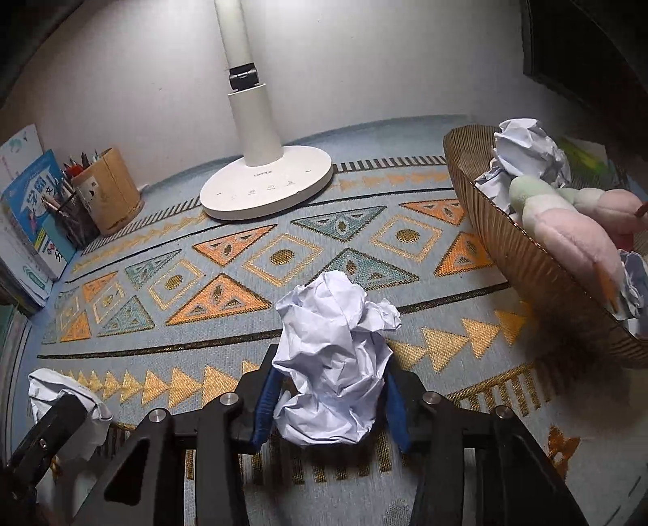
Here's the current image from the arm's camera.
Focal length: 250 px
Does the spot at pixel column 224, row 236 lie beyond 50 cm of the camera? nope
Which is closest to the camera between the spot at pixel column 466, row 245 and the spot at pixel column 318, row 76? It looks like the spot at pixel column 466, row 245 is nearer.
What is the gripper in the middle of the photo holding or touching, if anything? a crumpled ball of white paper
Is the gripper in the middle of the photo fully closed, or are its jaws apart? its jaws are apart
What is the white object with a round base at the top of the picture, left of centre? the base and stem of a desk lamp
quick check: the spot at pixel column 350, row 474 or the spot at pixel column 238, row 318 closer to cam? The spot at pixel column 350, row 474 is closer to the camera.
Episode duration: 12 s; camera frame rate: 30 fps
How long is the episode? 12 s
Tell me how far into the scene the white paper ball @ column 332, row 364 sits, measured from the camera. Estimated at 8 cm.
